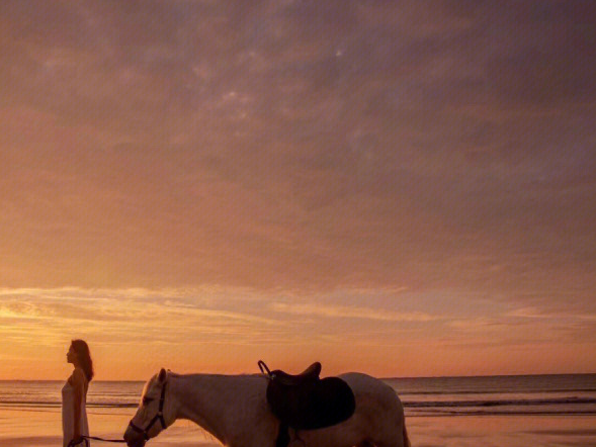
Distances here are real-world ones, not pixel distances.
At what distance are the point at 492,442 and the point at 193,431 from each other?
25.9 ft

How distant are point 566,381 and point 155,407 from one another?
257 ft

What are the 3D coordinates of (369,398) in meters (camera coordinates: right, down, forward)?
(0.63, 1.64, 5.73)

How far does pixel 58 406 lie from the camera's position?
1161 inches

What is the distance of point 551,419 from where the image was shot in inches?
821

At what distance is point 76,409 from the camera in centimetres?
609

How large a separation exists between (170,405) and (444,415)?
1989 centimetres

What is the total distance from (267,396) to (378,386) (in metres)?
1.14

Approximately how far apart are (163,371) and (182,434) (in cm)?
1200

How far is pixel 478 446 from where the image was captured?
13.3 m

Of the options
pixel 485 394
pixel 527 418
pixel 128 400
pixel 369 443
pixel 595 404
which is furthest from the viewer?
pixel 485 394

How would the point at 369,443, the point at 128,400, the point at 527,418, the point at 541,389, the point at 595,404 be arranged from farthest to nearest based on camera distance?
the point at 541,389 → the point at 128,400 → the point at 595,404 → the point at 527,418 → the point at 369,443

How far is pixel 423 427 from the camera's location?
59.5 feet

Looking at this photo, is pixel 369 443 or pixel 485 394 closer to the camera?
pixel 369 443

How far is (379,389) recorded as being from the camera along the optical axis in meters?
5.85

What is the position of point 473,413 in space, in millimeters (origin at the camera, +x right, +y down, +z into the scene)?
(6477, 7261, 24024)

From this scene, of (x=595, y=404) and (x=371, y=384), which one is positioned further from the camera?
(x=595, y=404)

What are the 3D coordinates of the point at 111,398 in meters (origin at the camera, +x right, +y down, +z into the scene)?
(-12.10, 11.44, 37.39)

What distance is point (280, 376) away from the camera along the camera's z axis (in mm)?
5451

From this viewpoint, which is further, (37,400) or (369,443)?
(37,400)

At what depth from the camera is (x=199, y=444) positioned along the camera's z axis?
13657 millimetres

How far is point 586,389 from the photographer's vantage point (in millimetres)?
47021

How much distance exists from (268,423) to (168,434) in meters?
12.0
